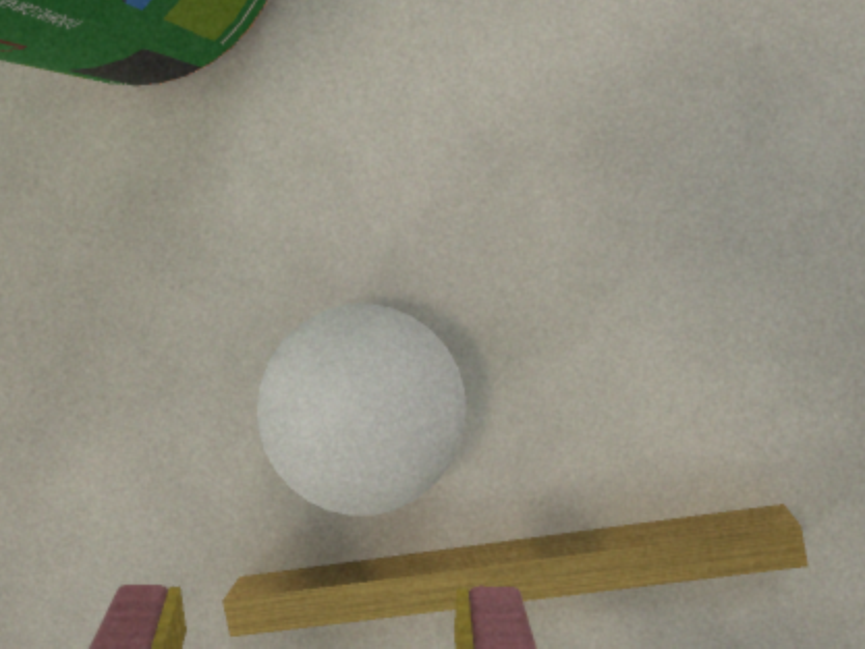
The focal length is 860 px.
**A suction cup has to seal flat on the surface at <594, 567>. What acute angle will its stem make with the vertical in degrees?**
0

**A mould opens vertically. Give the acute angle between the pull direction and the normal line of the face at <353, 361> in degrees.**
38

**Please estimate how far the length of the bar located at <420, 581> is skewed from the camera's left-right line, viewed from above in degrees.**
11

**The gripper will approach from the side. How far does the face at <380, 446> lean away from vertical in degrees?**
68

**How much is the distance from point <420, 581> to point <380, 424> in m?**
0.05

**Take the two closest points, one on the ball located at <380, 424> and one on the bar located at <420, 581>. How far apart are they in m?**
0.02

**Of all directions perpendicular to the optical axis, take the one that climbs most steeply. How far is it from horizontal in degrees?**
12

